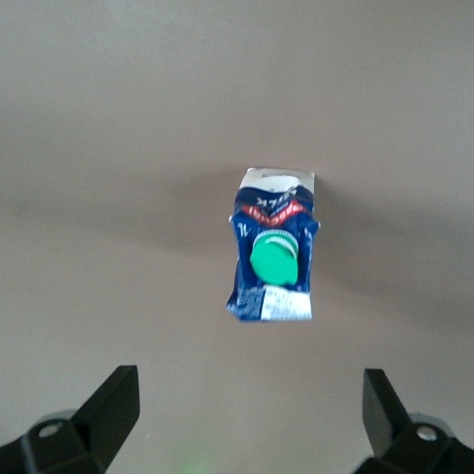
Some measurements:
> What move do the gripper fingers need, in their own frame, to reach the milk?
right by 0.8 centimeters, up by 3.7 centimeters, forward by 8.6 centimeters
